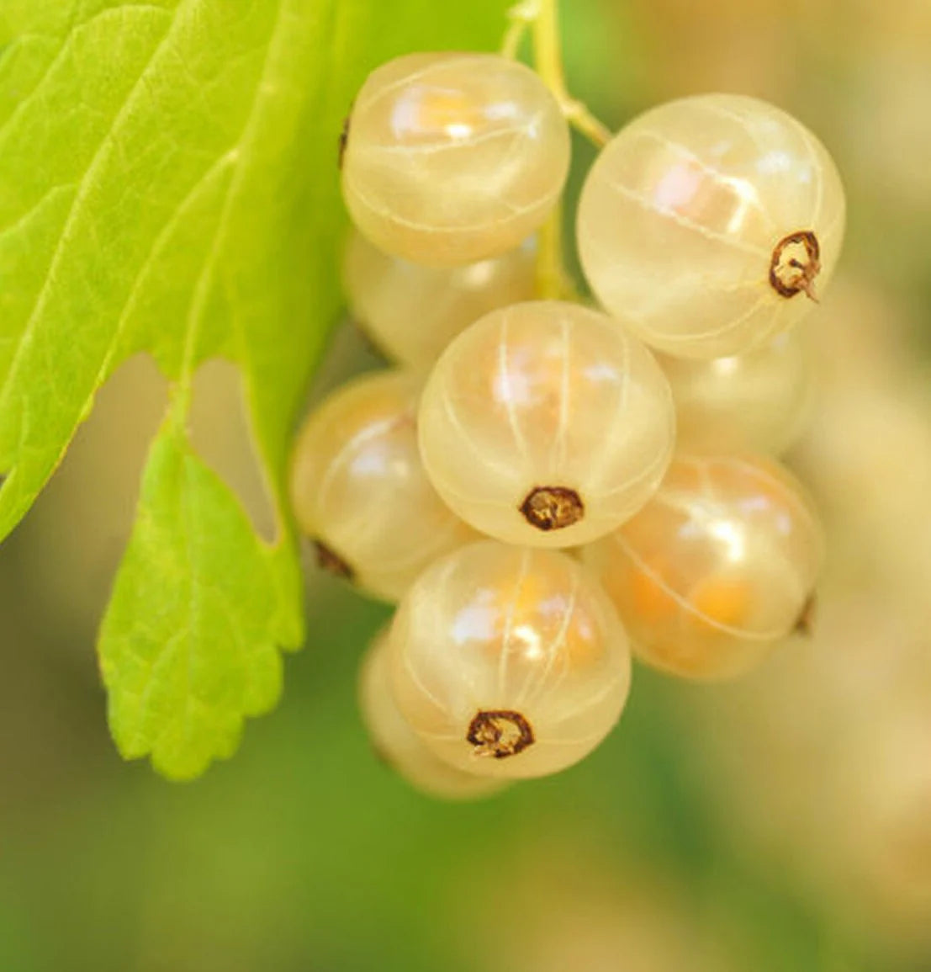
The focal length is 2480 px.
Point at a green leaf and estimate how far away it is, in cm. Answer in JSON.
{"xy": [188, 620], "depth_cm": 9.4}
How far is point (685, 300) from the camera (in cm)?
8.5
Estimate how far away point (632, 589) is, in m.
0.09
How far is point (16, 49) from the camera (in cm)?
7.9
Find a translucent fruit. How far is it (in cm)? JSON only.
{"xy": [711, 225], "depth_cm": 8.4}
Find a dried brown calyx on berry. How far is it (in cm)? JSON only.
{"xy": [796, 264], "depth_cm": 8.4}
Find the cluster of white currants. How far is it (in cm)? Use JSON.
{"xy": [566, 409], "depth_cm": 8.4}
